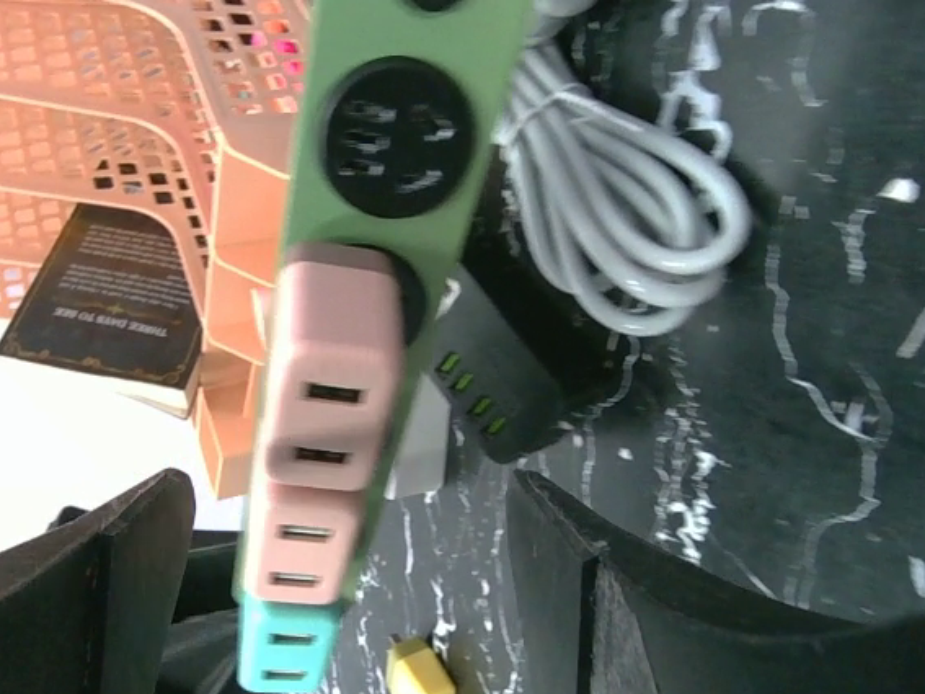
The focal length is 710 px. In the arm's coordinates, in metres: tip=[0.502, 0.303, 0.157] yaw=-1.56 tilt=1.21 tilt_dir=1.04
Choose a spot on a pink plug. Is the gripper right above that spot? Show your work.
Pink plug: pixel (335, 376)
Where the gripper would land: (784, 390)
Gap right in the image: about 0.000 m
Gap up in the image: about 0.024 m
Image right, in the arm's axes = (cos(yaw), sin(yaw)) = (cos(-1.56), sin(-1.56)) = (0.011, -1.000)
Image up, in the arm's axes = (-sin(yaw), cos(yaw)) = (1.000, 0.011)
Move = gap right * image right + gap up * image up = 0.000 * (0.011, -1.000) + 0.024 * (1.000, 0.011) = (0.024, 0.000) m
Target = tip + move = (0.502, 0.303) + (0.024, 0.000) = (0.526, 0.303) m
Length of the move = sqrt(0.024^2 + 0.000^2) = 0.024 m
Lined up (within 0.02 m)? 0.024 >= 0.02, so no
